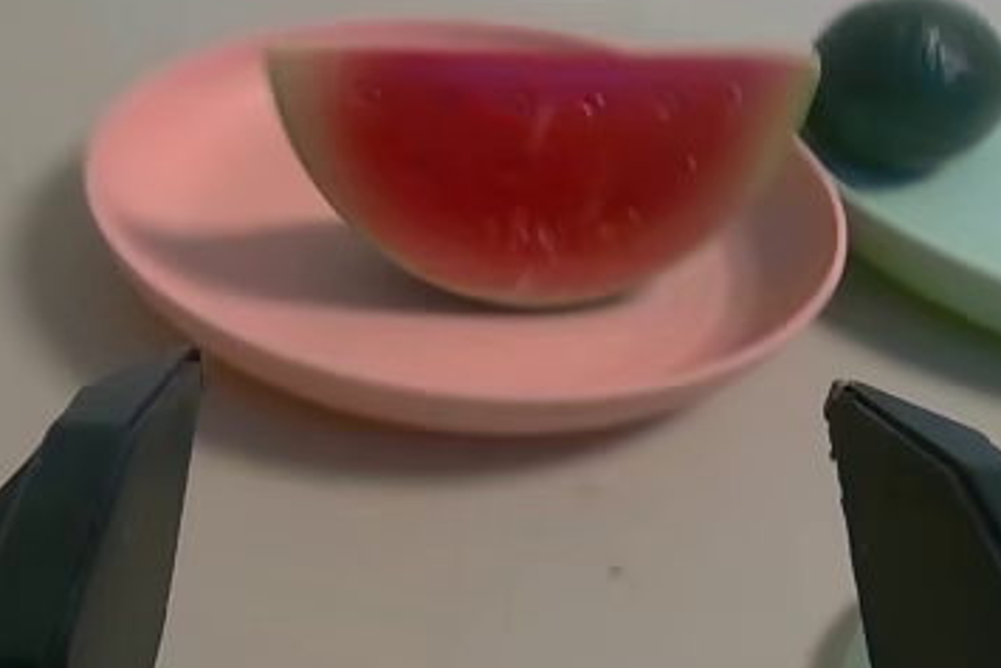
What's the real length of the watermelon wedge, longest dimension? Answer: 99 mm.
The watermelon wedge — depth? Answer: 237 mm.
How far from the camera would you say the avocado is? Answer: 321 mm.
